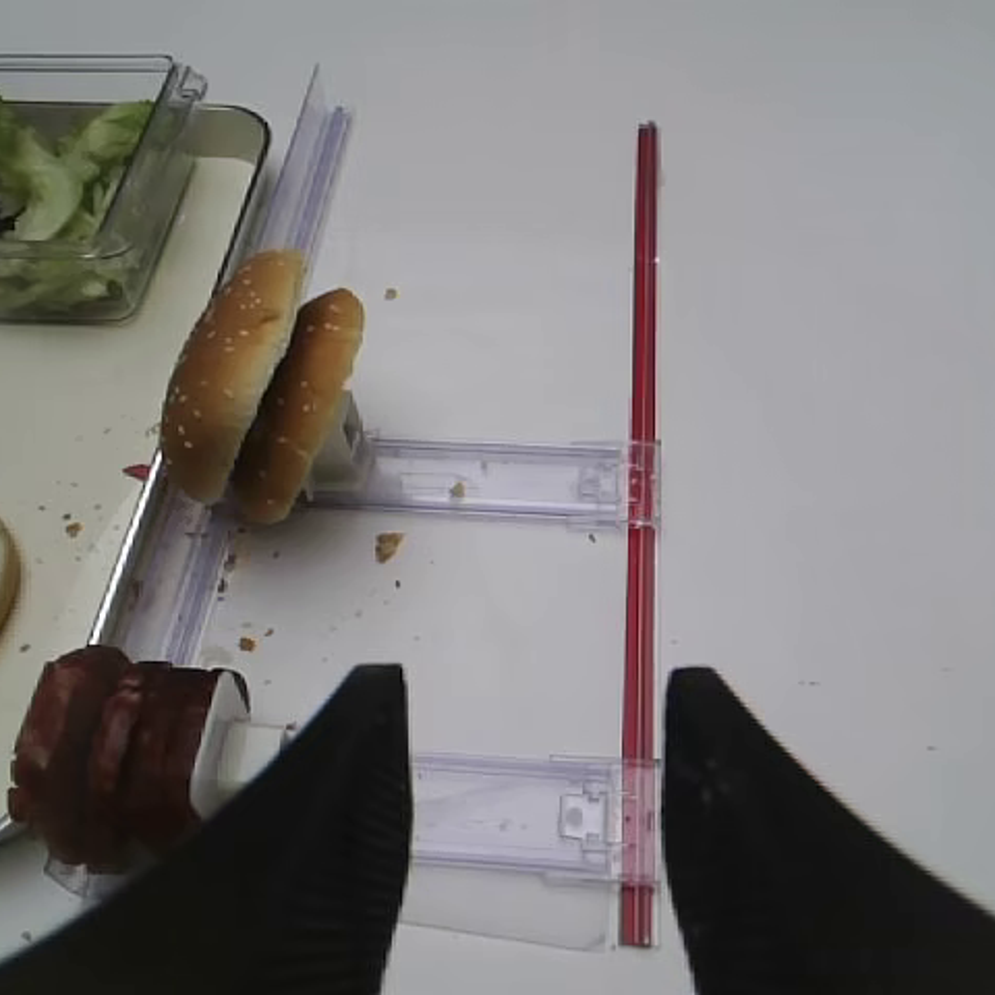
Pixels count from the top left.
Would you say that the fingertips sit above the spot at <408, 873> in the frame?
yes
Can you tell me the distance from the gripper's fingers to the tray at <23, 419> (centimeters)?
about 37.8 cm
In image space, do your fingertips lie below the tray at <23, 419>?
yes
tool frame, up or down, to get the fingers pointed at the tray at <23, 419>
down
